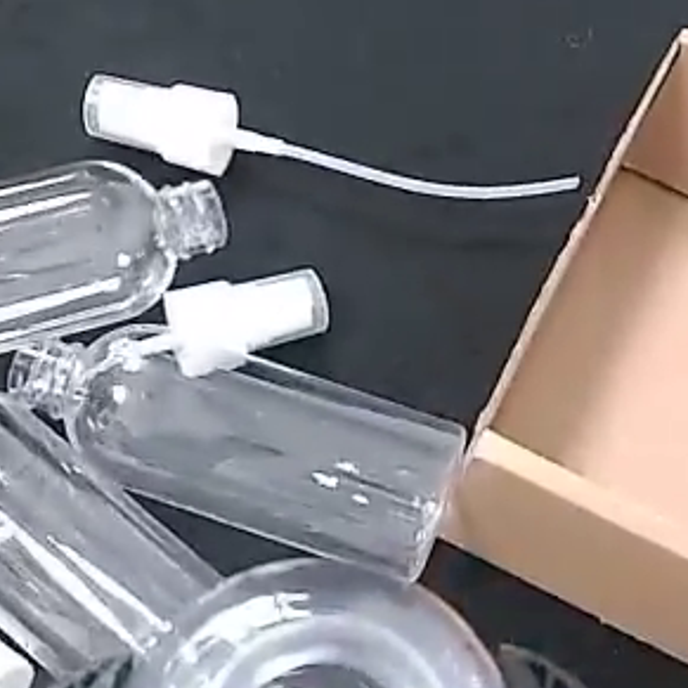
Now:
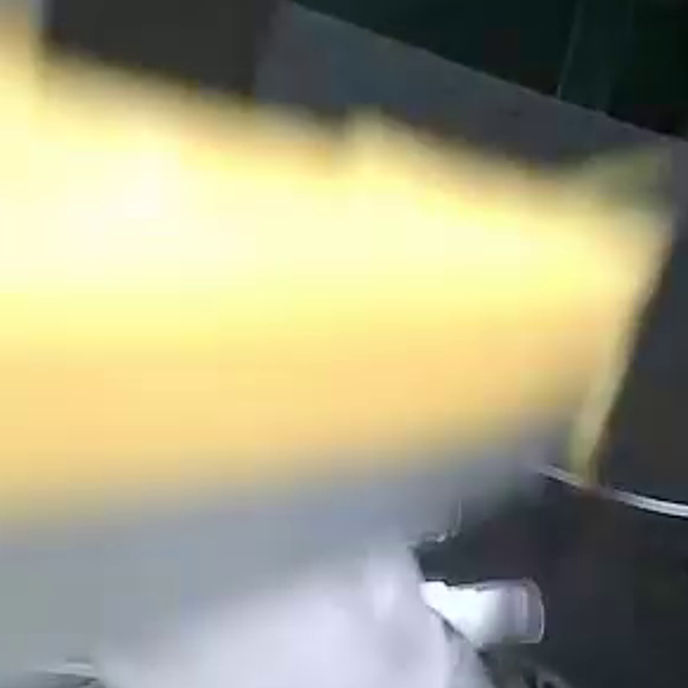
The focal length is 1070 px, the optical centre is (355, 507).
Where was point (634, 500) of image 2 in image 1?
[408, 184]
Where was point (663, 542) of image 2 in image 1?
[438, 225]
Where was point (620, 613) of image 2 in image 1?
[398, 298]
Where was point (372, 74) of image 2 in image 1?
out of view
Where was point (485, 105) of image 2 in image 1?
out of view
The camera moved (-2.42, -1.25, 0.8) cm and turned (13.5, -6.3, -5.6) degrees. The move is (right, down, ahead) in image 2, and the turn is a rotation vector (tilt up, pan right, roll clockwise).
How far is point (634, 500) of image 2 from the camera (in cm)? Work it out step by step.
Match in image 1: (408, 184)
Lens distortion: small
Without the rotation = (408, 184) rotated by (-13.5, 6.3, 5.6) degrees = (541, 455)
Parallax in x = 541 - 634 = -93 px
Pixels from centre = 541 - 355 = 186 px
Depth = (focal length * move right - pixels from centre * move ahead) / parallax = (1070 * (-2.42) - 186 * 0.8) / (-93) = (-2589.4 - 148.8) / (-93) = -2738.2 / (-93) = 29.4 cm
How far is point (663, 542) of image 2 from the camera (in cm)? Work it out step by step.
Match in image 1: (438, 225)
Lens distortion: small
Without the rotation = (438, 225) rotated by (-13.5, 6.3, 5.6) degrees = (568, 496)
Parallax in x = 568 - 663 = -95 px
Pixels from centre = 568 - 355 = 213 px
Depth = (focal length * move right - pixels from centre * move ahead) / parallax = (1070 * (-2.42) - 213 * 0.8) / (-95) = (-2589.4 - 170.4) / (-95) = -2759.8 / (-95) = 29.1 cm
